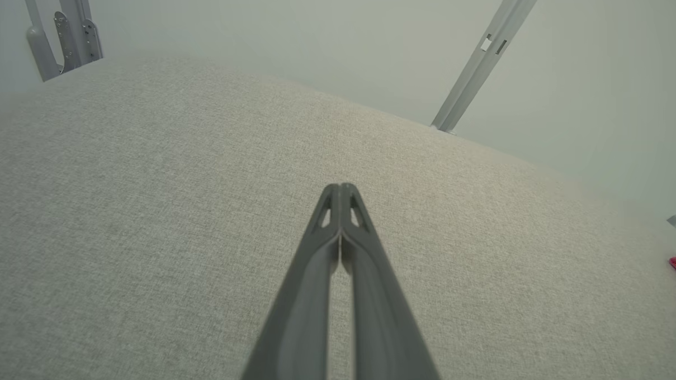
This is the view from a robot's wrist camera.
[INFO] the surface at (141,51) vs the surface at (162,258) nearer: the surface at (162,258)
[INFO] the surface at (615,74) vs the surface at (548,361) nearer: the surface at (548,361)
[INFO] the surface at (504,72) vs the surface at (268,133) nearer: the surface at (268,133)
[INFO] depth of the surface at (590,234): 14 inches
